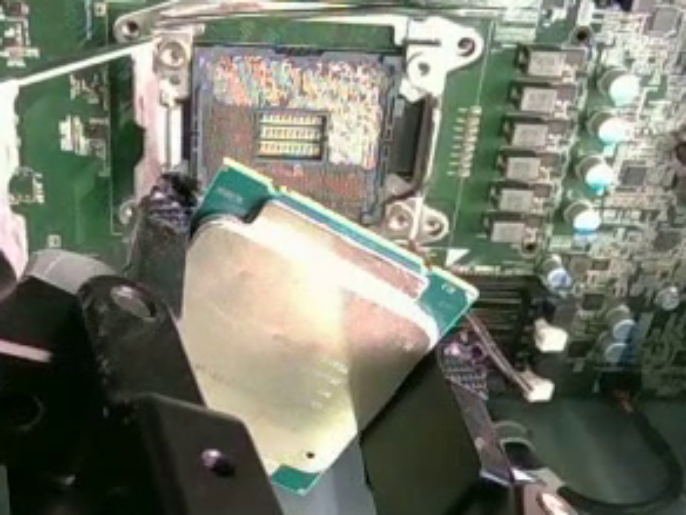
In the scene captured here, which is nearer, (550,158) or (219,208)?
(219,208)

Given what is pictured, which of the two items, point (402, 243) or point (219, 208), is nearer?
point (219, 208)

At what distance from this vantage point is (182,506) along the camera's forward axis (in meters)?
0.078

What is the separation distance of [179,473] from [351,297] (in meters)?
0.059

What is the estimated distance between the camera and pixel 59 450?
108mm

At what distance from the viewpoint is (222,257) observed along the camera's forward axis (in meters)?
0.135

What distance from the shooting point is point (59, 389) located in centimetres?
10.9

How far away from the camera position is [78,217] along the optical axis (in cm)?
28.8

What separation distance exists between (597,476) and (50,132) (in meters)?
0.202

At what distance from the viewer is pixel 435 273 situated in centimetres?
14.2

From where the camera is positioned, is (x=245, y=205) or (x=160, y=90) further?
(x=160, y=90)

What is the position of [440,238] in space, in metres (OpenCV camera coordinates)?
(0.030, -0.005, 0.303)

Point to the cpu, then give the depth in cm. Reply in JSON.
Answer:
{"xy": [311, 330], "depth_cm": 14.1}

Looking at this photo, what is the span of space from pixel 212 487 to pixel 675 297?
0.265 metres

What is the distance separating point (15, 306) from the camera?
0.362 feet

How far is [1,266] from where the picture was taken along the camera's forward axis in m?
0.107

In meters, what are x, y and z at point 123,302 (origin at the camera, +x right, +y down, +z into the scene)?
(-0.028, 0.006, 0.116)

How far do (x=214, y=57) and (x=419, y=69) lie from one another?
5.8 centimetres
